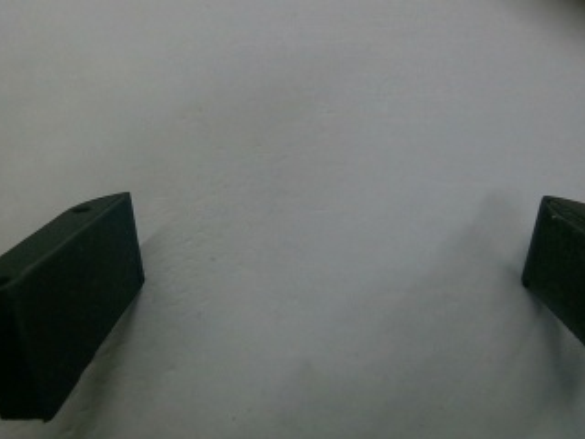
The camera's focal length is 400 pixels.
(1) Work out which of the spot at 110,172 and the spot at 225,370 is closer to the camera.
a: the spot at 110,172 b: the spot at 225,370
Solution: b
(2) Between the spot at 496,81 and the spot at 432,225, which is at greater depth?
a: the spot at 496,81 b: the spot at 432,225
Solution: a
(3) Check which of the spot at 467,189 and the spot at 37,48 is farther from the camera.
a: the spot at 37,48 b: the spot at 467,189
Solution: a
